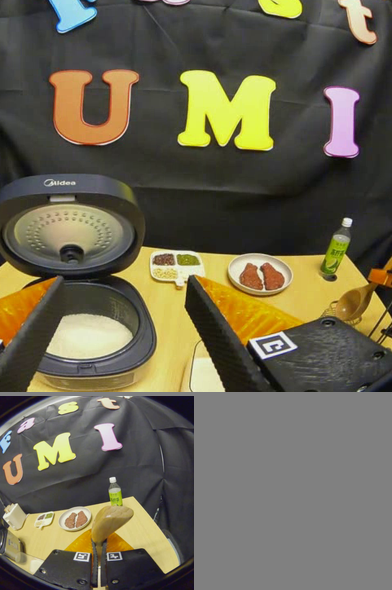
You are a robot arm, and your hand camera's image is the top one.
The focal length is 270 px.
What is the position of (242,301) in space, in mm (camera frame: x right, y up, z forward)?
(26, -59, 120)

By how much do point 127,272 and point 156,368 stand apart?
34.5 cm

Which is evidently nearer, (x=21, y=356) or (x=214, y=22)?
(x=21, y=356)

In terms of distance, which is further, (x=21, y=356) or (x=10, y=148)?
(x=10, y=148)

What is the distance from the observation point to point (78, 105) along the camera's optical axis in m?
0.76

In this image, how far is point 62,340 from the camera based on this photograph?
338 mm

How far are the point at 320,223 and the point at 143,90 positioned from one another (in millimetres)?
850

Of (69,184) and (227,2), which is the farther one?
(227,2)

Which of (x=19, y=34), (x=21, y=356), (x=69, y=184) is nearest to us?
(x=21, y=356)

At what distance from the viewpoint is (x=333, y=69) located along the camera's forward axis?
76.7 cm

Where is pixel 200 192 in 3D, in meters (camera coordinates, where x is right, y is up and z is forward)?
(0.015, 0.012, 0.910)

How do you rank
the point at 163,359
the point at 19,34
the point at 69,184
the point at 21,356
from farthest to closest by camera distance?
the point at 19,34
the point at 163,359
the point at 69,184
the point at 21,356

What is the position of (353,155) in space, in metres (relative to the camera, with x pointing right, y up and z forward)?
(0.608, 0.150, 0.846)

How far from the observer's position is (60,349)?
1.025 feet

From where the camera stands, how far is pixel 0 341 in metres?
0.06

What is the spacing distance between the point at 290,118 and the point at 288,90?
4.43 inches

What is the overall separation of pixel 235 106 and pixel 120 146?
1.391 feet

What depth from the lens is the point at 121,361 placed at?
267mm

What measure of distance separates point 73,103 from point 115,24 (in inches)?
14.19

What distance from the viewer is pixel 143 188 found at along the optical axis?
0.89 meters

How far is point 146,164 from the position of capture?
867 mm

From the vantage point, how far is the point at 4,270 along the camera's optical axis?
539mm

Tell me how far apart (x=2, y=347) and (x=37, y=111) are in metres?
0.93
